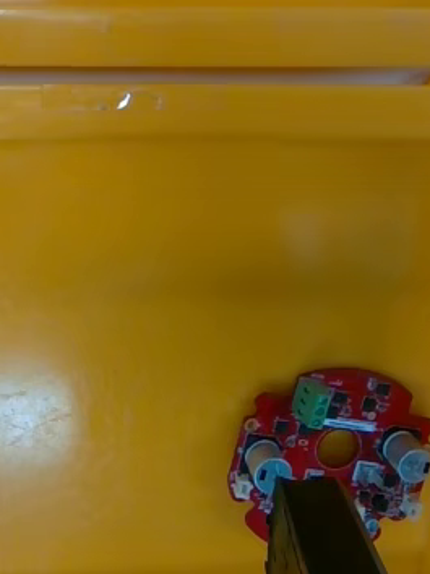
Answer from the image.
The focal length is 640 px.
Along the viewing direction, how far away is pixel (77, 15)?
146 mm
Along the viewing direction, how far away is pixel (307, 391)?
281 mm
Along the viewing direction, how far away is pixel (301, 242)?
258 mm
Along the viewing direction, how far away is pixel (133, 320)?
260 mm
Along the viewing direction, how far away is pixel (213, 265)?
255 mm
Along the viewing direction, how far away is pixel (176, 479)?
301 mm
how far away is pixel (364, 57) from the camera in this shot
163 mm
